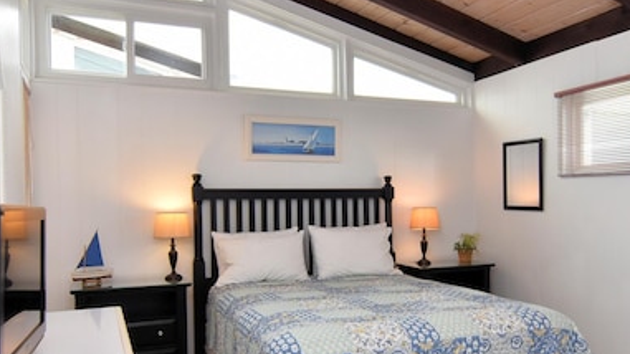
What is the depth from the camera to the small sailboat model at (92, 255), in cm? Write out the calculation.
Edges: (96, 231), (96, 287)
Actual span across the line of sight ≈ 35.8 cm
Apparent span = 287 - 231 = 56 px
Focal length ≈ 590 px
Depth = focal length · actual span / apparent span = 590 · 35.8 / 56 = 377.2 cm
